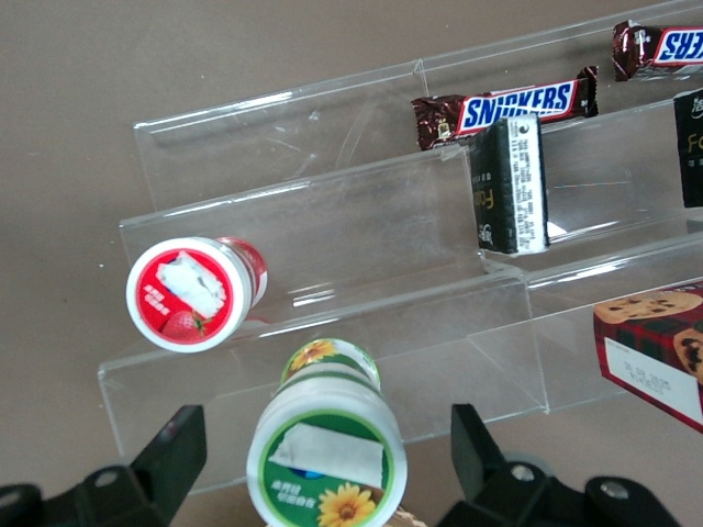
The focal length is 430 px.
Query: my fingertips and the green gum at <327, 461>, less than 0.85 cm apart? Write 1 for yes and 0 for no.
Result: 0
